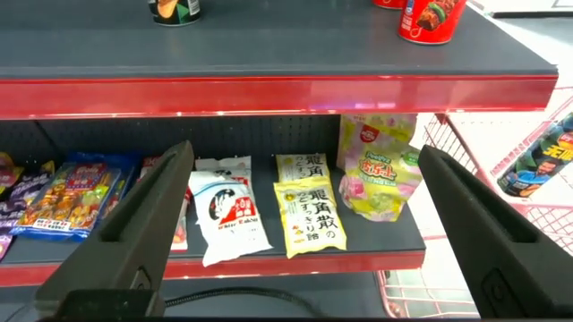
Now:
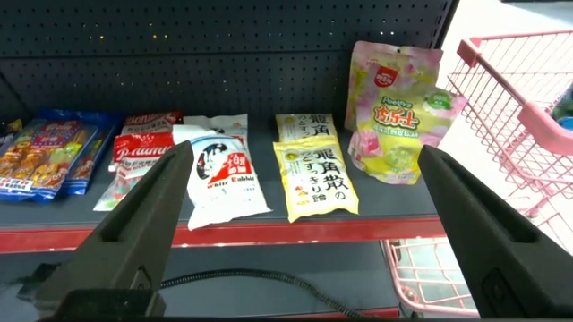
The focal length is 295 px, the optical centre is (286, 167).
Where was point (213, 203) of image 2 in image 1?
[223, 242]
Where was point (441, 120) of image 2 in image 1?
[414, 175]
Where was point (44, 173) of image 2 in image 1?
[79, 215]
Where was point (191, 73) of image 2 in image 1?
[202, 123]
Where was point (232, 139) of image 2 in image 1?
[239, 185]
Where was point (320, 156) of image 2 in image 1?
[314, 197]
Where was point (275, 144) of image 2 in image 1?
[275, 184]
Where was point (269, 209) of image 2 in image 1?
[270, 246]
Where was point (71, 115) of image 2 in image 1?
[97, 158]
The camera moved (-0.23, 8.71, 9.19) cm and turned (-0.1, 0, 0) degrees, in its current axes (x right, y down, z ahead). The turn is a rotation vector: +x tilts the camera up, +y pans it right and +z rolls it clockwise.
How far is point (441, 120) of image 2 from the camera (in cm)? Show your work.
Match in image 1: (414, 175)
Lens distortion: small
Without the rotation = (414, 175) rotated by (0.1, 0, 0) degrees = (414, 174)
Disparity in y = 174 − 120 = 54 px
Pixels from centre = 174 − 167 = 7 px
Depth = (focal length × move down − pixels from centre × move ahead) ÷ disparity = (295 × 8.71 − 7 × 9.19) ÷ 54 = (2569.45 − 64.33) ÷ 54 = 2505.12 ÷ 54 = 46.4 cm
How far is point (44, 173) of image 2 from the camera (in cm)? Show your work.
Match in image 1: (79, 215)
Lens distortion: small
Without the rotation = (79, 215) rotated by (0.1, 0, 0) degrees = (79, 214)
Disparity in y = 214 − 173 = 41 px
Pixels from centre = 214 − 167 = 47 px
Depth = (focal length × move down − pixels from centre × move ahead) ÷ disparity = (295 × 8.71 − 47 × 9.19) ÷ 41 = (2569.45 − 431.93) ÷ 41 = 2137.52 ÷ 41 = 52.1 cm
